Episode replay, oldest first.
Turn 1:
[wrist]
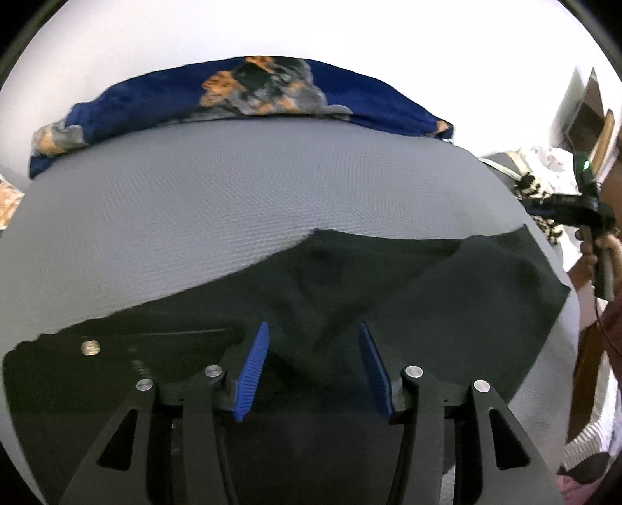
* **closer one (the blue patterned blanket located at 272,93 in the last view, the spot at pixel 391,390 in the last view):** The spot at pixel 391,390 in the last view
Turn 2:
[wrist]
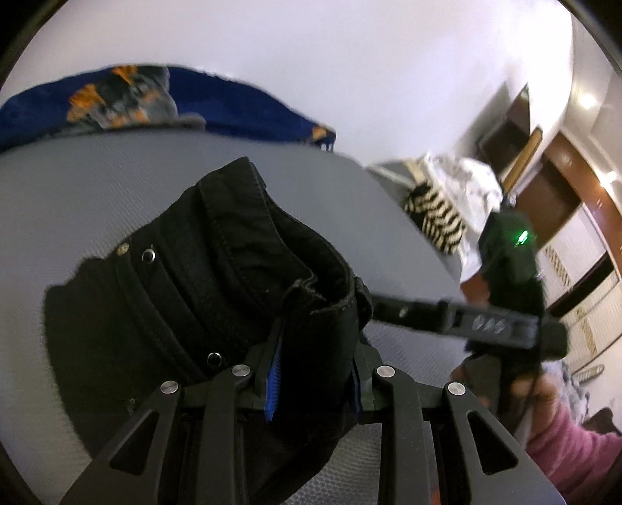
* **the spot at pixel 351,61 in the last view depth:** 0.459 metres
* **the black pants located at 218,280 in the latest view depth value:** 0.130 metres
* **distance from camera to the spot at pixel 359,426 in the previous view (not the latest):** 0.121 metres
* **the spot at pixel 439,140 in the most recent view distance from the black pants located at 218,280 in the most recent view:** 1.191 metres
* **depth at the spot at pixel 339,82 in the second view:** 0.511 metres
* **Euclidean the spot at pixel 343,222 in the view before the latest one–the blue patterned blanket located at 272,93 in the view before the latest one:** 0.286 metres
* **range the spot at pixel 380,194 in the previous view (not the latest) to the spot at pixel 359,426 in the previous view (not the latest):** 0.270 metres
